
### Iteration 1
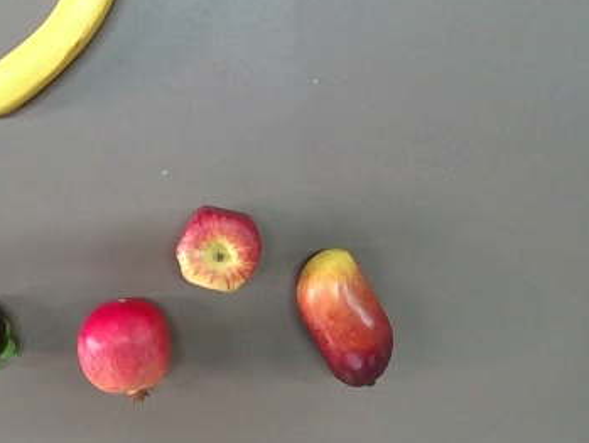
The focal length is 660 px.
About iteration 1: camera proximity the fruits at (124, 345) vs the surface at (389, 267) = the fruits at (124, 345)

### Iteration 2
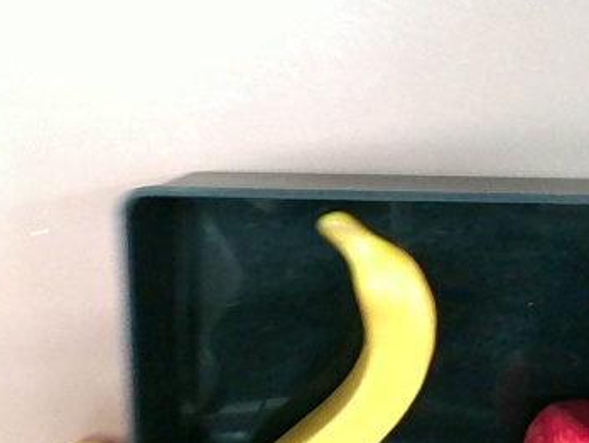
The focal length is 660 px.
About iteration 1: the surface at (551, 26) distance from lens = 0.559 m
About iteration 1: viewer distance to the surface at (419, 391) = 0.613 m
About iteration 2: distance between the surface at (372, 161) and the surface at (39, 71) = 0.199 m
